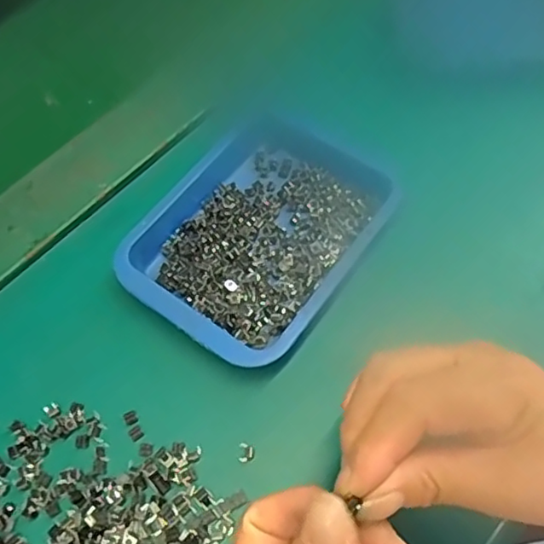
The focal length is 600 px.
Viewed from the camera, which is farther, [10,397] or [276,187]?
[276,187]

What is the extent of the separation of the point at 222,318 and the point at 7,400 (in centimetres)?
12.8

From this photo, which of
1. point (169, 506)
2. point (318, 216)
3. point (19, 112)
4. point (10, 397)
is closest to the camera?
point (169, 506)

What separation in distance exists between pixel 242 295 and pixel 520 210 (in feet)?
0.589

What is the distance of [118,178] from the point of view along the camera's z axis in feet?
1.301

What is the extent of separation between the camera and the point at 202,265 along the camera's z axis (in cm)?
35.8

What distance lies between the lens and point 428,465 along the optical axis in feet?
0.709

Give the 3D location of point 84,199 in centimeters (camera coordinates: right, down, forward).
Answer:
(-12.1, -4.7, 38.8)

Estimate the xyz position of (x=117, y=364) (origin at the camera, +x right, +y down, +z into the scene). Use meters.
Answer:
(-0.089, 0.053, 0.346)

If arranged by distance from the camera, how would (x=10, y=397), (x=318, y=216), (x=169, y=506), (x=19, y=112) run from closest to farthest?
(x=169, y=506) → (x=10, y=397) → (x=318, y=216) → (x=19, y=112)

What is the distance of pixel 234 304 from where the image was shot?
34.4cm

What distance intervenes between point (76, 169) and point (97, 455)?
0.187 m

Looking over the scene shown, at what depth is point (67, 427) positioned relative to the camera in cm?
32.1

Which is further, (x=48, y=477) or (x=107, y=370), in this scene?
(x=107, y=370)

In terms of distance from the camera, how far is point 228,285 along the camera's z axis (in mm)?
349

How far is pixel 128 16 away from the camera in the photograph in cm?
88.1

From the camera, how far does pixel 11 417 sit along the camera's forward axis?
0.329 metres

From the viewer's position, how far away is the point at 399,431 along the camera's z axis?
0.213 meters

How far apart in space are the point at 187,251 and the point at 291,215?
0.223ft

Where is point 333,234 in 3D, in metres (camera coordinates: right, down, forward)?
(0.037, -0.022, 0.364)

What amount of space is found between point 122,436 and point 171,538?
2.32 inches

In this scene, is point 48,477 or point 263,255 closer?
point 48,477

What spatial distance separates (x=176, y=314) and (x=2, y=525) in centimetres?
13.6
